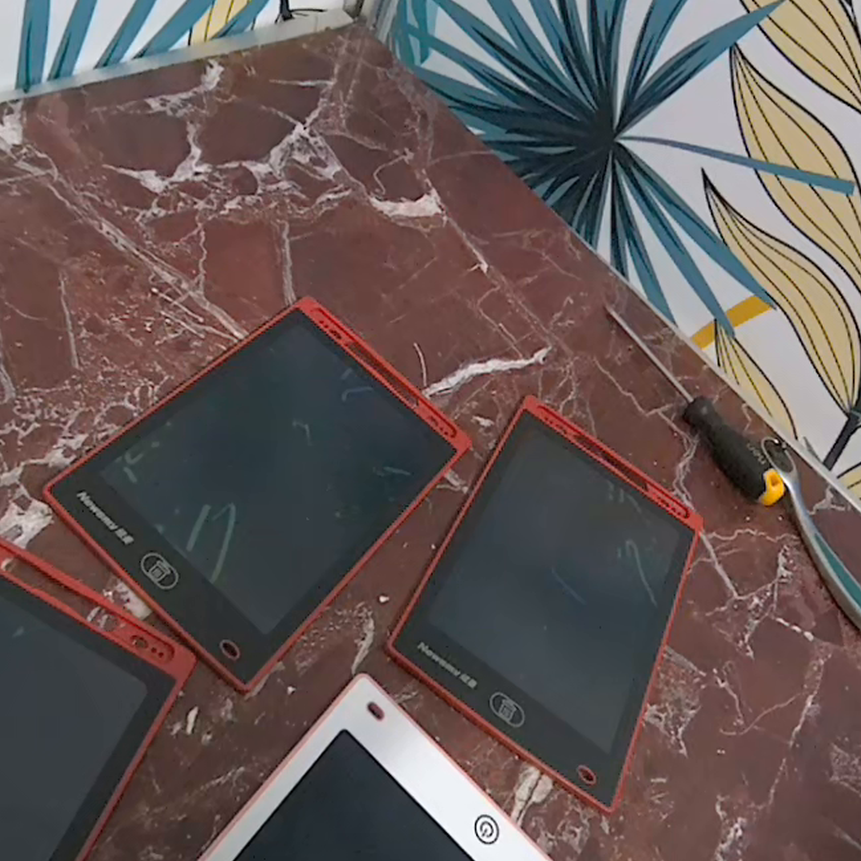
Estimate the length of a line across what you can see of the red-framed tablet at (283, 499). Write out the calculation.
Actual span ≈ 14.3 cm
Opposite edges: (170, 394), (357, 569)
Span in the image = √((357 − 170)² + (569 − 394)²) = 256 px
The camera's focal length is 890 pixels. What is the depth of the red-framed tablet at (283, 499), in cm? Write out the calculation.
Distance from the camera = focal length × actual span ÷ span in the image = 890 × 14.3 ÷ 256 = 49.7 cm
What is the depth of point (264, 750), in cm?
42.6
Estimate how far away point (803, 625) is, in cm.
59.2
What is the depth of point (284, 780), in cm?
41.7
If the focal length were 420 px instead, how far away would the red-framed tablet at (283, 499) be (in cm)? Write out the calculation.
Distance from the camera = focal length × actual span ÷ span in the image = 420 × 14.3 ÷ 256 = 23.5 cm
